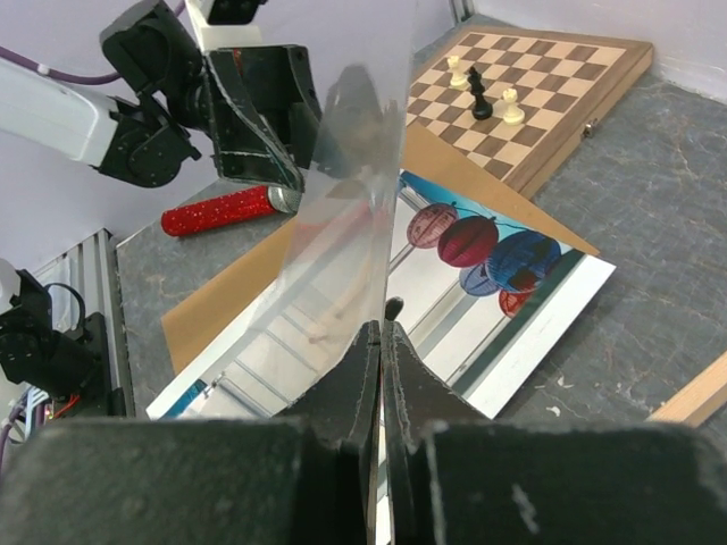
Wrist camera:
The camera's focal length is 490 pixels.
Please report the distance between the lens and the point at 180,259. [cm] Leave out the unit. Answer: 69
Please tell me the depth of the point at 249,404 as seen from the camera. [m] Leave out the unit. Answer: 0.48
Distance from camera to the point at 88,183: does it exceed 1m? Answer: Nope.
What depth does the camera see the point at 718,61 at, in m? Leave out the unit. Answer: 0.50
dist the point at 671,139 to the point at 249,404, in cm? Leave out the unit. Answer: 51
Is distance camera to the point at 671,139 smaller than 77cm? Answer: Yep.
